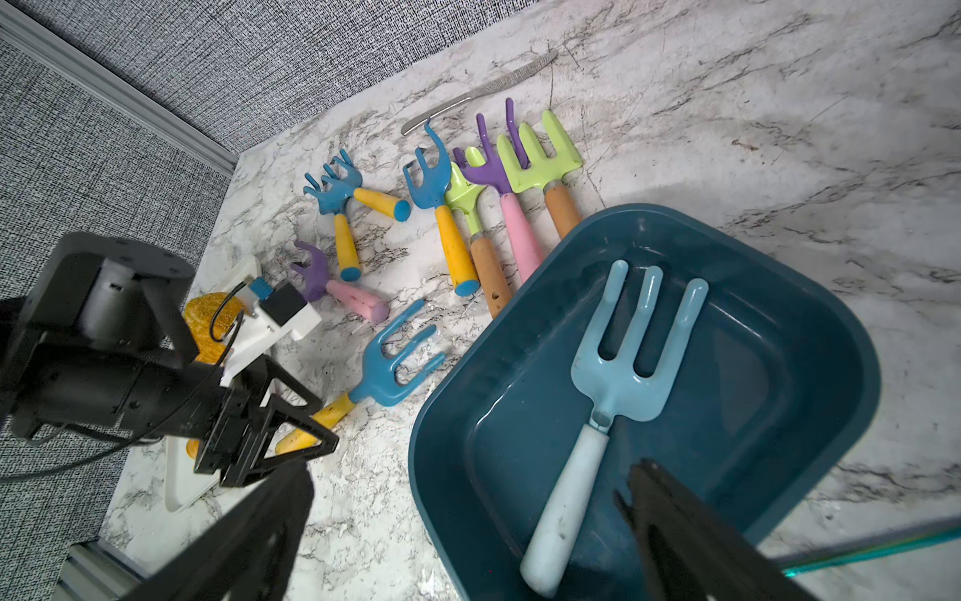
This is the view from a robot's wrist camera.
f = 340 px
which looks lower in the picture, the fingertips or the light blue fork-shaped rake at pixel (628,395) the fingertips
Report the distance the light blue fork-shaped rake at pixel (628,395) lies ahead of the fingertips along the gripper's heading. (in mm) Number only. 119
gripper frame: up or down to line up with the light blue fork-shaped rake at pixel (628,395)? down
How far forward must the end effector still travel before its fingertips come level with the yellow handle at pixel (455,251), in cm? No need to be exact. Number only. 26
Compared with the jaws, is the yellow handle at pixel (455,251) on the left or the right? left
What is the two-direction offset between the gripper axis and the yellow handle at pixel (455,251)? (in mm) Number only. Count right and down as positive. -16, +32
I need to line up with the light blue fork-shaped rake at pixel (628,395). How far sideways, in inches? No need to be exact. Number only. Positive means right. +4
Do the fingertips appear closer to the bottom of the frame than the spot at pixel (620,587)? no
